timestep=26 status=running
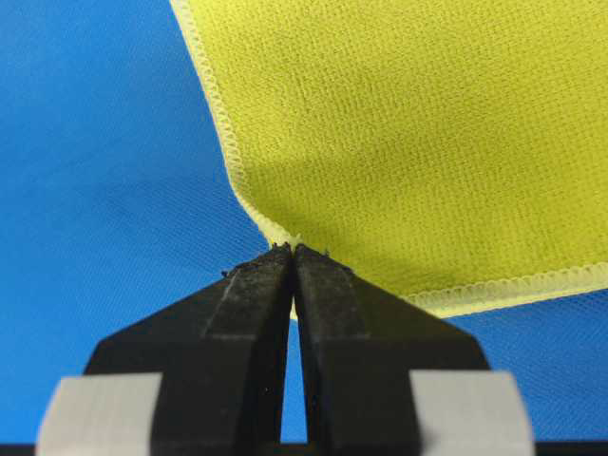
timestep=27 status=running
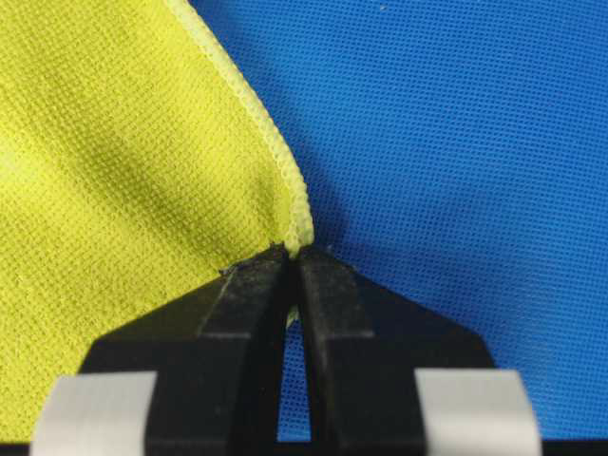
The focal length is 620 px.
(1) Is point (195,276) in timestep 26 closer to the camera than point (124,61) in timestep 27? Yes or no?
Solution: No.
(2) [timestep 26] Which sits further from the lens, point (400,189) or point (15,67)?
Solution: Point (15,67).
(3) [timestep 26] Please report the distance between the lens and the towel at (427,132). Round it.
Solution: 18 centimeters.
